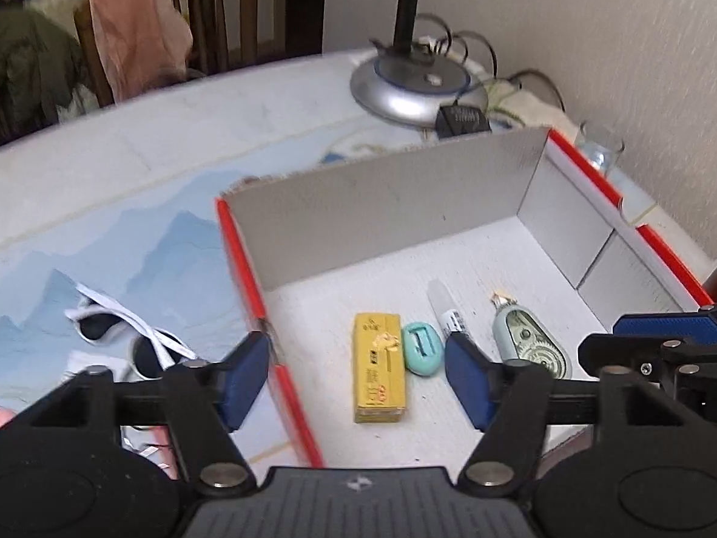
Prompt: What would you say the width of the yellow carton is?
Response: Roughly 3.4 cm.

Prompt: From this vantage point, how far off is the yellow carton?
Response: 30.6 cm from the camera.

